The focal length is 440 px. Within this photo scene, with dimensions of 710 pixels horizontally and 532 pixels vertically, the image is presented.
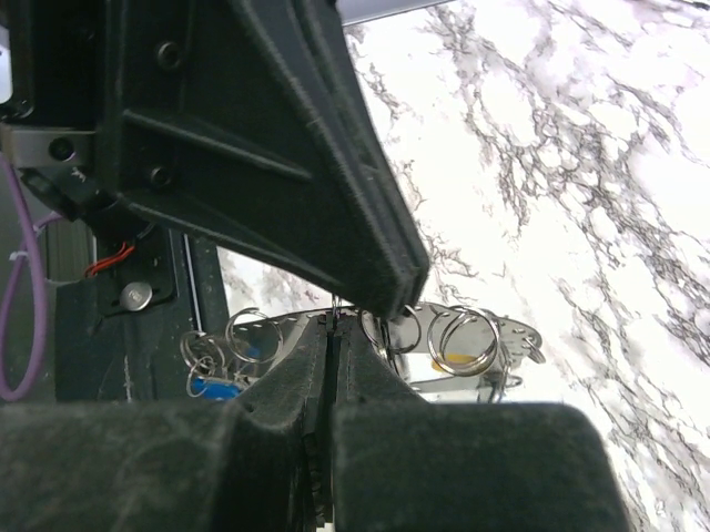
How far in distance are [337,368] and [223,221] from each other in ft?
0.16

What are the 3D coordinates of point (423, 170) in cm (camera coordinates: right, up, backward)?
(6.9, 10.5, -46.1)

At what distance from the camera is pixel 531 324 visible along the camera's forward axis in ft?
1.24

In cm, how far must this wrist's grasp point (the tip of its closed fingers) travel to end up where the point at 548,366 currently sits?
27.5

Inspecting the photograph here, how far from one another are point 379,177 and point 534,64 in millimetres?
523

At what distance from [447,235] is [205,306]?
240 mm

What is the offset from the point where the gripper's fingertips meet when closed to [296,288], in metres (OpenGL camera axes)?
(-0.052, 0.001, -0.257)

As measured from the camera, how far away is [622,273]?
39.5 cm

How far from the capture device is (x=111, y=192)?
0.11 meters

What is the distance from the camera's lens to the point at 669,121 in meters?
0.47

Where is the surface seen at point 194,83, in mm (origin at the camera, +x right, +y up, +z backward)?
(-40, 45, -105)

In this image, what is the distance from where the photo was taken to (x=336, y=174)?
0.310 ft

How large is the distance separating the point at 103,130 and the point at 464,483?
11.7 centimetres

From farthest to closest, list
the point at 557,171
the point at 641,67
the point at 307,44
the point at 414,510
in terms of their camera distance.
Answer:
the point at 641,67, the point at 557,171, the point at 307,44, the point at 414,510

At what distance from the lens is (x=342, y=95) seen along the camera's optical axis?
10.4 centimetres

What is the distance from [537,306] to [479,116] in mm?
233

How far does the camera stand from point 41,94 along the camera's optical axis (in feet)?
0.34

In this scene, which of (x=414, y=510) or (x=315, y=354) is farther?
(x=315, y=354)

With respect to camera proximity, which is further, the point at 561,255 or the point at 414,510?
the point at 561,255

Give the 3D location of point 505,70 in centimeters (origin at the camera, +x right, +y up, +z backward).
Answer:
(17.8, 24.1, -52.3)

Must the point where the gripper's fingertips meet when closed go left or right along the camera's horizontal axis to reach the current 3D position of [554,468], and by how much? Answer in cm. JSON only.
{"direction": "right", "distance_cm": 1.9}

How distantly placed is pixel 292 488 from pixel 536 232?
0.41 m

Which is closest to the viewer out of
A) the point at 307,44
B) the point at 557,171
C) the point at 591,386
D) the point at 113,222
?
the point at 307,44

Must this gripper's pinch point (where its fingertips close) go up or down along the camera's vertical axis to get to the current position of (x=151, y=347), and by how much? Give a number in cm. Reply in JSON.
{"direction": "down", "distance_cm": 5.1}

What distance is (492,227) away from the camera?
0.42 m

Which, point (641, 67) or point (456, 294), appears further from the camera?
point (641, 67)

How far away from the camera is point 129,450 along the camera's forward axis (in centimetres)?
3.1
